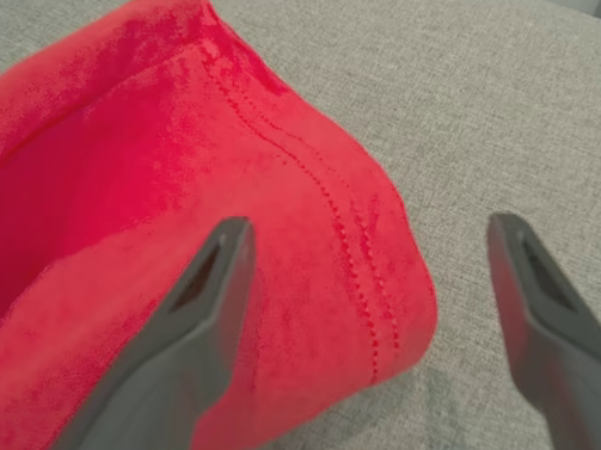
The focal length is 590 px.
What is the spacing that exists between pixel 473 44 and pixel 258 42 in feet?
0.31

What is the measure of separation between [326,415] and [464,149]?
0.11 meters

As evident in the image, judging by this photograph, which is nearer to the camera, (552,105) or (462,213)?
(462,213)

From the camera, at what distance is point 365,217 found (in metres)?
0.13

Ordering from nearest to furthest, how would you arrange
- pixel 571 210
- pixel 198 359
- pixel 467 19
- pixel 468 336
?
pixel 198 359 → pixel 468 336 → pixel 571 210 → pixel 467 19

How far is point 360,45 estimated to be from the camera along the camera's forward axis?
247mm

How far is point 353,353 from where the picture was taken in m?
0.13

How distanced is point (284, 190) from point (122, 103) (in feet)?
0.20

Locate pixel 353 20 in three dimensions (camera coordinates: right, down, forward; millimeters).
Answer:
(24, -92, 257)

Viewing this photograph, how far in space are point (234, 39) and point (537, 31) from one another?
0.502 ft

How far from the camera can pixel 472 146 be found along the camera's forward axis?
218mm

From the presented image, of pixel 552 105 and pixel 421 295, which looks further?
pixel 552 105

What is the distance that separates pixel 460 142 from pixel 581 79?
0.07 m

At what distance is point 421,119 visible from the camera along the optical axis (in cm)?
22.5

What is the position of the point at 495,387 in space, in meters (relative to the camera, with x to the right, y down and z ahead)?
(0.058, 0.048, 0.173)

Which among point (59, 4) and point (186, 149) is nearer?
point (186, 149)

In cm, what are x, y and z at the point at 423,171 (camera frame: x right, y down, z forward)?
(4.5, -2.0, 21.1)

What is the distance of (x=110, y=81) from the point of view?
0.540 feet

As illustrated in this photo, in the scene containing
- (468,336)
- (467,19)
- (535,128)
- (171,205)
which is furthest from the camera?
(467,19)

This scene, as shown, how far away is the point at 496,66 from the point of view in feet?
0.80

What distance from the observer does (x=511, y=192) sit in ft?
0.68

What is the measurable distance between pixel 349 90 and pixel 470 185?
0.06m

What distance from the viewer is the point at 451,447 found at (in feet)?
0.55
